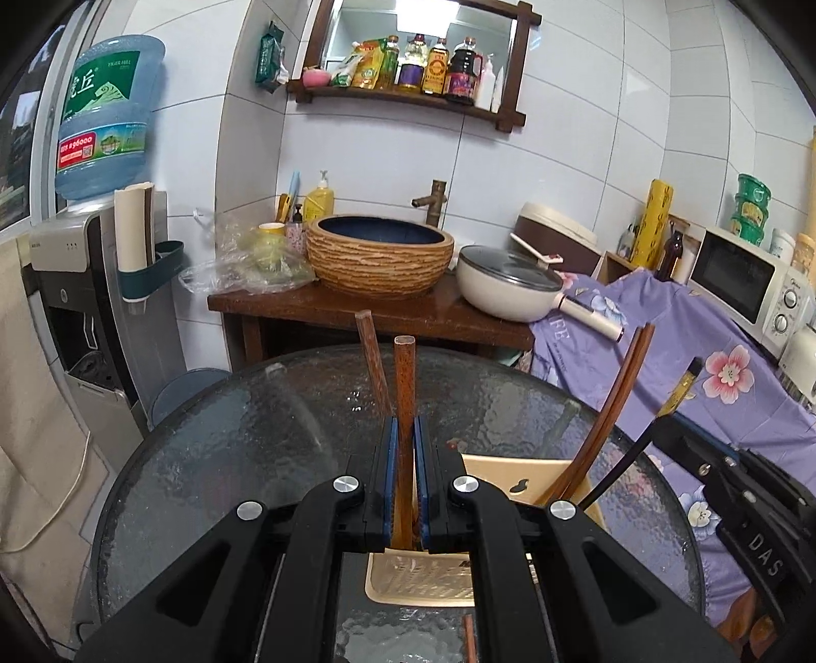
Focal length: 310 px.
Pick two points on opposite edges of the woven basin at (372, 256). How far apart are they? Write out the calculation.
True size: about 33.5 cm
Edge pixels: (307, 247), (446, 267)
Size in the image = sqrt((446 - 307)^2 + (267 - 247)^2) = 140 px
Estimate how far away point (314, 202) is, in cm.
88.1
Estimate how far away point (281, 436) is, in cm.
35.7
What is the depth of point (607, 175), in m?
0.89
